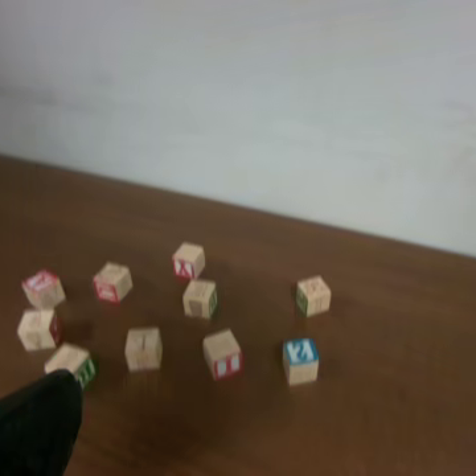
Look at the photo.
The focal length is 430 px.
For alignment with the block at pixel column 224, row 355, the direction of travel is left.
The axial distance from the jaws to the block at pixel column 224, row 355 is ten inches.
